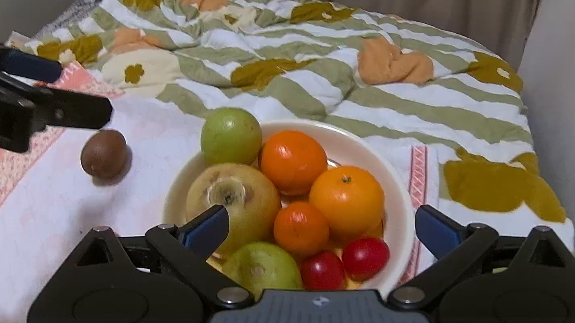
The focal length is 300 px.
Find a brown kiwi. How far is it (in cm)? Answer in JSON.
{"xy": [104, 153], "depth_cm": 24.8}
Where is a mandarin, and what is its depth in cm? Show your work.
Position in the image: (347, 194)
Edge pixels: (328, 170), (370, 229)
Apparent size = sqrt((370 - 328)**2 + (229 - 170)**2) = 72 px
Physical size ~ 5.5 cm
Depth = focal length * physical size / apparent size = 300 * 5.5 / 72 = 22.9 cm
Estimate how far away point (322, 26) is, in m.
0.98
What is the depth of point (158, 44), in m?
0.86
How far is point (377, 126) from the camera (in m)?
0.63
